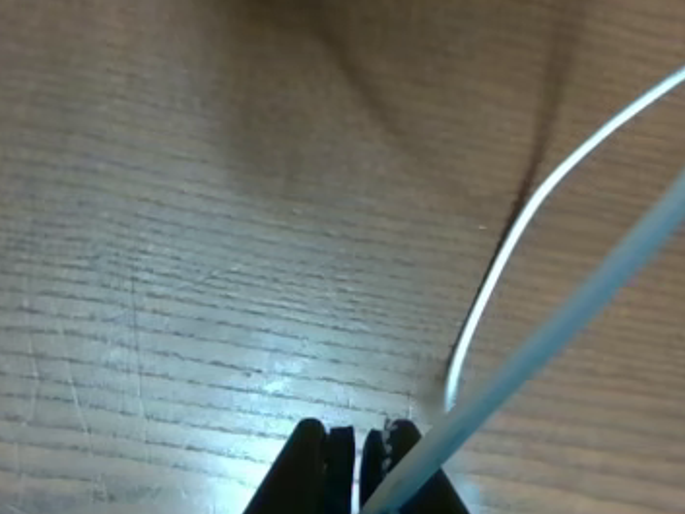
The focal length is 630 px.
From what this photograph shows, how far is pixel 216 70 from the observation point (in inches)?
6.78

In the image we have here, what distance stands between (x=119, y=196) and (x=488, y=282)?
0.113 metres

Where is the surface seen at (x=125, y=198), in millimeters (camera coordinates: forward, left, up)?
(179, 61, 17)

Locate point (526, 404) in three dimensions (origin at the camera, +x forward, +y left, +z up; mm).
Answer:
(211, -62, -49)

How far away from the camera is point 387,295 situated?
7.68 inches

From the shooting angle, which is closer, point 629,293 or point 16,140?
point 16,140

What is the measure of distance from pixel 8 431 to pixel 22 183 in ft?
0.250

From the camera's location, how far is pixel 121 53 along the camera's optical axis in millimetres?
168

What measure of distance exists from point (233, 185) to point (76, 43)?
2.18 inches

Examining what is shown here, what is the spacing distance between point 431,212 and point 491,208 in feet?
0.062

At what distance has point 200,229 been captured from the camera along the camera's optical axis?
0.183m

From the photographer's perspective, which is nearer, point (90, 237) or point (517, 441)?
point (90, 237)

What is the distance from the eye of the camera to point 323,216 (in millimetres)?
186

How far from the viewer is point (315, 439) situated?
85 mm

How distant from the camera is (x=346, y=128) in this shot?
18.0cm

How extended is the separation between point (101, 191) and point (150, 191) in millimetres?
13

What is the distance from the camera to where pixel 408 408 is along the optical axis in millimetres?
206

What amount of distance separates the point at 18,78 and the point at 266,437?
12.7 centimetres

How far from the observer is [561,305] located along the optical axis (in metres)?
0.202

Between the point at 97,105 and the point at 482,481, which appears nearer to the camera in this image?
the point at 97,105

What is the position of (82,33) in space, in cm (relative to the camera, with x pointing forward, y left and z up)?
(16.6, 6.9, 5.9)
